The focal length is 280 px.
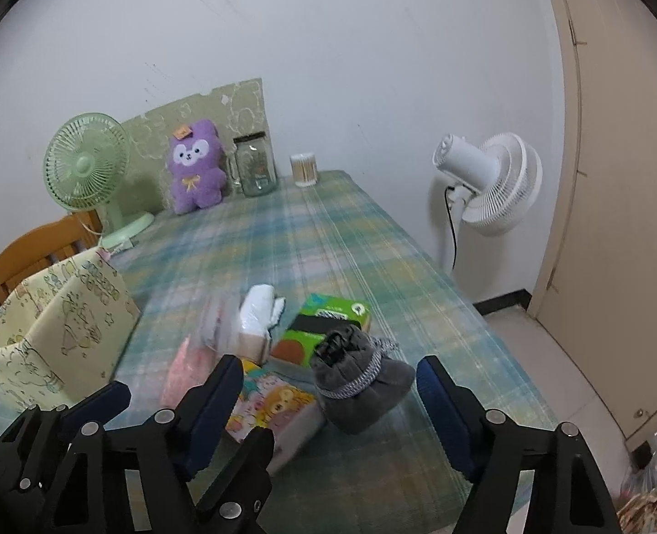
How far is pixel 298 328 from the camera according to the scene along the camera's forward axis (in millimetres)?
201

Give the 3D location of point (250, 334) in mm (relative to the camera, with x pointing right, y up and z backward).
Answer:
(-62, -53, -215)

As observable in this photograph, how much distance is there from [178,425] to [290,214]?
0.423 meters

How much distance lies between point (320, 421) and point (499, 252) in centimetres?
108.8

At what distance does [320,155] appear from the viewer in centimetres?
69.1

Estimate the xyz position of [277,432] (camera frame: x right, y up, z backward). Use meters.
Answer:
(-0.027, -0.084, -0.125)

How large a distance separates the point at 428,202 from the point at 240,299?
2.343ft

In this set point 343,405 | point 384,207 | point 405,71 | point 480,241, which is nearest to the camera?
point 343,405

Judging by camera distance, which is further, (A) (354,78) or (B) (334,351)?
(A) (354,78)

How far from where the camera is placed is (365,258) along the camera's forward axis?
317mm

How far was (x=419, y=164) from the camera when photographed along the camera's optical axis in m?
0.745

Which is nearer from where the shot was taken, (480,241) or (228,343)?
(228,343)

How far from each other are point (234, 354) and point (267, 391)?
0.054 m

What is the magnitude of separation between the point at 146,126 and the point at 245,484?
31.04 inches

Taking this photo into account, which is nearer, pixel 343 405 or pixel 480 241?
pixel 343 405

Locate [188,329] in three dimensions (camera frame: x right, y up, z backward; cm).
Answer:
(-13.9, -6.0, -25.0)

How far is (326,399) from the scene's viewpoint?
0.139 m

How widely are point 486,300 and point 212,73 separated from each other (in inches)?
51.09

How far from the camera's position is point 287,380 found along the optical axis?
18.9 cm

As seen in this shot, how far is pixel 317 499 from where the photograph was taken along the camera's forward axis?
0.114 meters

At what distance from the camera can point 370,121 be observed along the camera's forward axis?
0.663m

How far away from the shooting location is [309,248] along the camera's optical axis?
356 millimetres

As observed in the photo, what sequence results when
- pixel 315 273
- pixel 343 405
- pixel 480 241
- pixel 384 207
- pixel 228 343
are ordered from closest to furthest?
pixel 343 405, pixel 228 343, pixel 315 273, pixel 384 207, pixel 480 241
